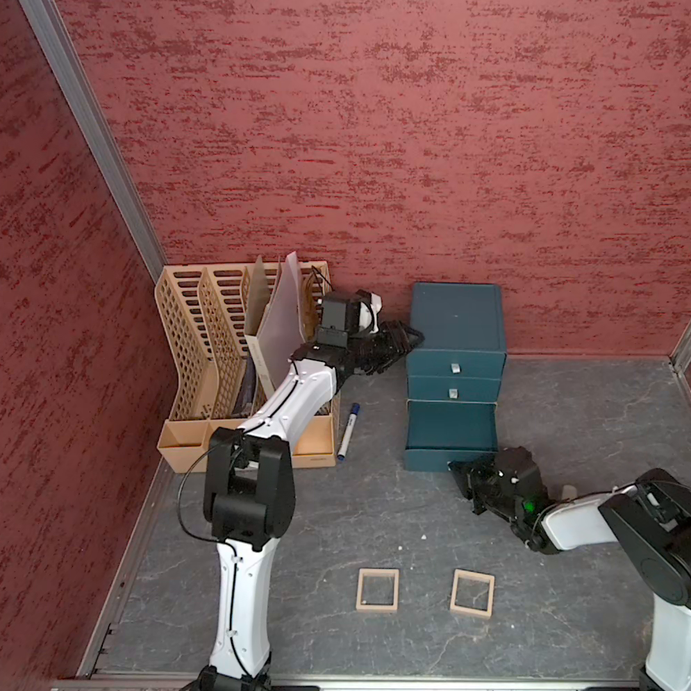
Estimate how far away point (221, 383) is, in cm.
106.7
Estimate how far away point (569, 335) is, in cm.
122.5
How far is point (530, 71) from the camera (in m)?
0.79
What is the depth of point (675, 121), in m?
0.85
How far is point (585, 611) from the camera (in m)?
0.86
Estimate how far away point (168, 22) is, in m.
0.74
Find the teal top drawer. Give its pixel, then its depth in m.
(485, 364), 0.962 m
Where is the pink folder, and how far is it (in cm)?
(283, 325), 94.5 cm
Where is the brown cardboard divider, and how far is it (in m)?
(255, 278), 0.995 m
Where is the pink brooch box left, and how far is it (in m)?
(376, 589), 0.880 m
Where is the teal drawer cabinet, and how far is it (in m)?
(461, 358), 0.963 m
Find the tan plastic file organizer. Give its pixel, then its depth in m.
(203, 307), 0.991 m
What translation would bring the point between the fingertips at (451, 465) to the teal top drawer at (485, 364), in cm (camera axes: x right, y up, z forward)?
6.4, 19.6, -1.9
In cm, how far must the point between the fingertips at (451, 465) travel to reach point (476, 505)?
10.5
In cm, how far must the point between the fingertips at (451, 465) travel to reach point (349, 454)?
21.8
